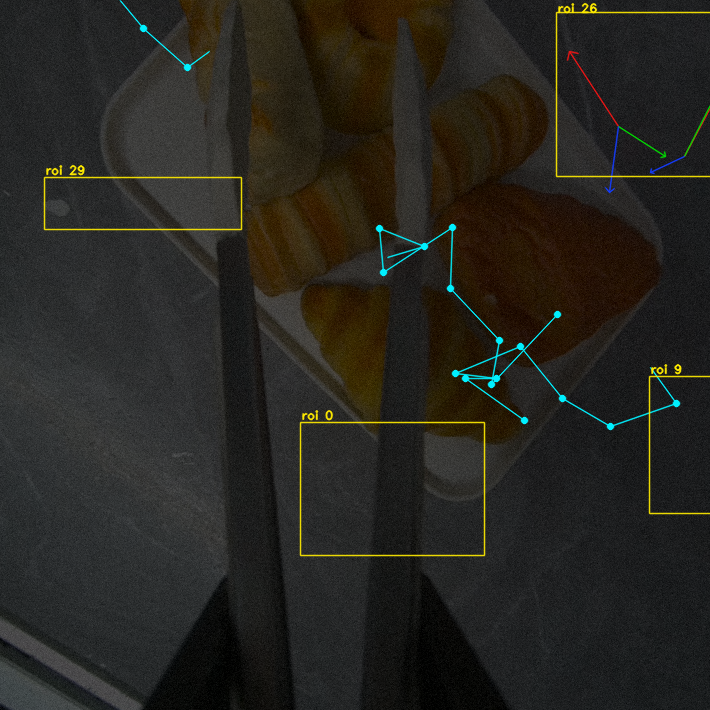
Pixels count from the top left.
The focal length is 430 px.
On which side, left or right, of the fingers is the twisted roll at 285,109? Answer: left
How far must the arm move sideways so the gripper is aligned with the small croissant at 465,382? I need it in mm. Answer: right: 79
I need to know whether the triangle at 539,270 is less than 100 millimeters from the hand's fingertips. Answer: No
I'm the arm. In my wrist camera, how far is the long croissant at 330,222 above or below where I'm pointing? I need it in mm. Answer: up: 41
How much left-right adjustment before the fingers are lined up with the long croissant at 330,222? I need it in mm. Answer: right: 7
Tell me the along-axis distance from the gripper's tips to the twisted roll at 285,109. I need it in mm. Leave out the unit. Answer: 141
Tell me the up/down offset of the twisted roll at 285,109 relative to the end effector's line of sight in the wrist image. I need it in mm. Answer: up: 90
